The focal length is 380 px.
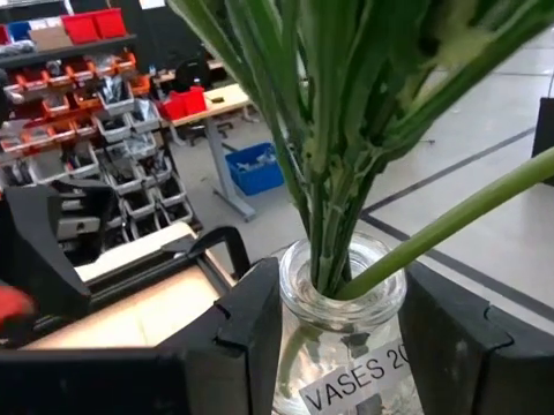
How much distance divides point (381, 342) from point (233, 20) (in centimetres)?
8.1

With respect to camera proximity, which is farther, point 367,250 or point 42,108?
point 42,108

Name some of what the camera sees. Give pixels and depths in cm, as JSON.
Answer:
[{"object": "vase", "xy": [342, 311], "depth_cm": 9.1}]

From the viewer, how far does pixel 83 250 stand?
258mm

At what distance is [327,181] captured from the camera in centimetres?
7.8

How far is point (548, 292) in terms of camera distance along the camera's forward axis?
1.487 meters

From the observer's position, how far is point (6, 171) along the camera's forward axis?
2.068 m

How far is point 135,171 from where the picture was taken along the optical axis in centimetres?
233.5

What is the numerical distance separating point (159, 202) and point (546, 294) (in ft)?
6.992

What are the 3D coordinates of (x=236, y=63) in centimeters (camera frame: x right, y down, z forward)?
(-0.8, -2.9, 7.5)

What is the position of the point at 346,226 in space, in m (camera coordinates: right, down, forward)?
(0.016, 0.004, 0.084)

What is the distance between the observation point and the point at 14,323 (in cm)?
14.0

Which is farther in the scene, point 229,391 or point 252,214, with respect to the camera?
point 252,214

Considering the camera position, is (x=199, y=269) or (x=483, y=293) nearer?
(x=199, y=269)

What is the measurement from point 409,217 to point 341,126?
230.7 cm

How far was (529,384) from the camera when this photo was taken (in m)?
0.047

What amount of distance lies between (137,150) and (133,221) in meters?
0.445

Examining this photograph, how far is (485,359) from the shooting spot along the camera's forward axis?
0.057 m
